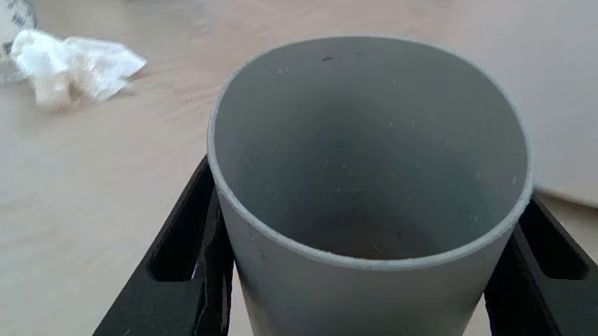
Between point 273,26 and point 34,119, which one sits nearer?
point 34,119

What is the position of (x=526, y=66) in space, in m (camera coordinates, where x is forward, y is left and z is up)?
(0.226, -0.122, 0.054)

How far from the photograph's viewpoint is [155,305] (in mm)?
80

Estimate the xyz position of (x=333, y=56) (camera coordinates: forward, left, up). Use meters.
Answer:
(0.122, -0.010, 0.031)

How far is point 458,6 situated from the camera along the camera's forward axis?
25.1 cm

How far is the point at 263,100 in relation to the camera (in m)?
0.12

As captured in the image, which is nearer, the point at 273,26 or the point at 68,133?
the point at 68,133

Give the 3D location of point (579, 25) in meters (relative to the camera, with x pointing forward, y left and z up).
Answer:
(0.200, -0.134, 0.068)

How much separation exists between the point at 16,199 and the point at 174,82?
18.1 centimetres

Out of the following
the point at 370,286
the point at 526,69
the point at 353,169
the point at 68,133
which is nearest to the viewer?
the point at 370,286

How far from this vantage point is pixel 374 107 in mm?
130

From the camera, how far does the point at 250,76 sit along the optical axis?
0.11 m

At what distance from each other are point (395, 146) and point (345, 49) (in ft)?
0.11

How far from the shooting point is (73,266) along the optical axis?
22.1 centimetres

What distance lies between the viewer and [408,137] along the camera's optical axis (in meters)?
0.13

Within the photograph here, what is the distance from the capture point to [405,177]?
13.9 cm

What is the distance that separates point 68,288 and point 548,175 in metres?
0.26

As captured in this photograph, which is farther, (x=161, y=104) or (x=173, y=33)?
(x=173, y=33)

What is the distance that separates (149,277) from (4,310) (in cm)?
16.0

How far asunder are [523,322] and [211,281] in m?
0.06

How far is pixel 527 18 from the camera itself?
0.707ft

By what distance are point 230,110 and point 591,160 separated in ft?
0.70

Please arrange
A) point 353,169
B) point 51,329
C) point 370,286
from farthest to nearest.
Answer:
point 51,329 > point 353,169 > point 370,286
